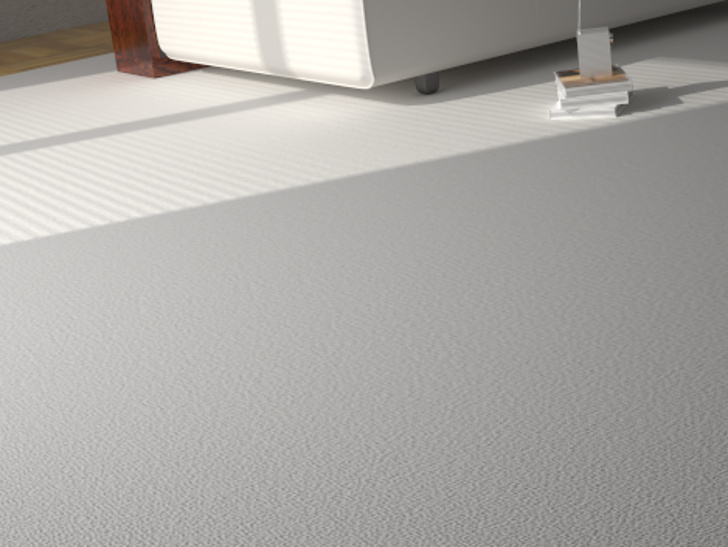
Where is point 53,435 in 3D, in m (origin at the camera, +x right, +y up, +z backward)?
(-0.51, -0.27, -2.23)

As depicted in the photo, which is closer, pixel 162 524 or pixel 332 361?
pixel 162 524

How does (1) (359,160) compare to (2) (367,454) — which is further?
(1) (359,160)

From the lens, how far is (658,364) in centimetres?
223

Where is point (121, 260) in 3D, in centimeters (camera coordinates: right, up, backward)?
(-56, 3, -315)

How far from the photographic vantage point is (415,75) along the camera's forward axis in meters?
4.45

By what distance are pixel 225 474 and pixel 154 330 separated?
0.69 m

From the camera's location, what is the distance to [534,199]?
322cm

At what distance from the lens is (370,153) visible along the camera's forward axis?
3870 mm

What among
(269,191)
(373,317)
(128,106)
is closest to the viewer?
(373,317)

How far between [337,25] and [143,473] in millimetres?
2566

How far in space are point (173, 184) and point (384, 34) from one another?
3.07 ft

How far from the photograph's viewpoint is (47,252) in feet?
10.8

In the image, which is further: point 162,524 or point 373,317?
point 373,317

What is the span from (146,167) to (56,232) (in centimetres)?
65

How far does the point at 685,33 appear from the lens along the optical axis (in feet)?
16.6

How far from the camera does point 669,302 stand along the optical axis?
2.49 metres

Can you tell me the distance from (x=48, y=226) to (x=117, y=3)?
2479 millimetres

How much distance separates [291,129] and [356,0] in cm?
45

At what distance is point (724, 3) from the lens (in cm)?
560

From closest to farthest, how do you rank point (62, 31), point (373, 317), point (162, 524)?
point (162, 524) → point (373, 317) → point (62, 31)

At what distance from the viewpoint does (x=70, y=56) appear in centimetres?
665

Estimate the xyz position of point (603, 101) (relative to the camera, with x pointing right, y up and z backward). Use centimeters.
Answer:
(67, 49, -393)
